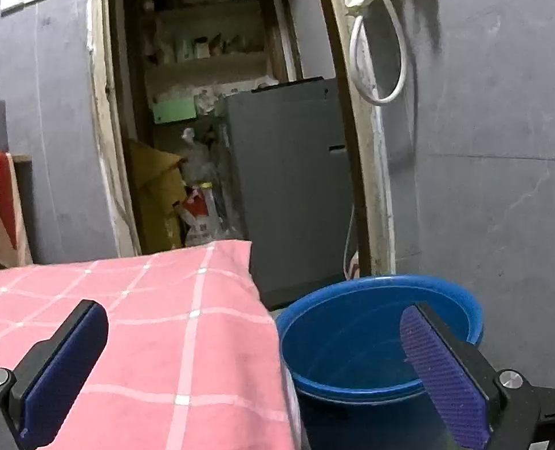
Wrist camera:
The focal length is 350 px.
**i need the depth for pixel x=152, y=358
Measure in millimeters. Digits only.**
258

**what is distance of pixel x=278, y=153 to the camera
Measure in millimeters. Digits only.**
1270

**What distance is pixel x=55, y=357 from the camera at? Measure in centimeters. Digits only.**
7.4

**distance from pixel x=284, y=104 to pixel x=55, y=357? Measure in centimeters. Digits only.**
126.8

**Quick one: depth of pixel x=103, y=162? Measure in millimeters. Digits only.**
819

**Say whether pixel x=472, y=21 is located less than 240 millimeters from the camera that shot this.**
no

